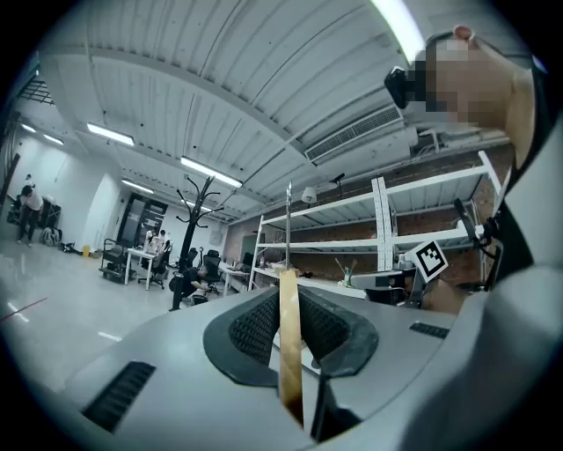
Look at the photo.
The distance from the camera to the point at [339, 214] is 162.4 centimeters.
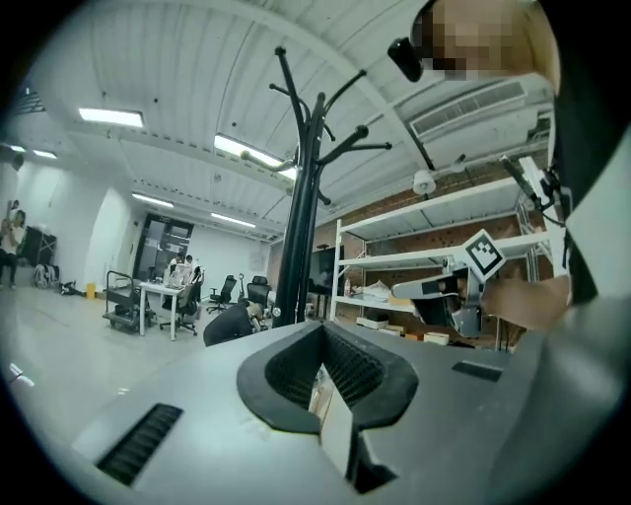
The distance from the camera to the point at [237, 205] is 358.6 centimeters.
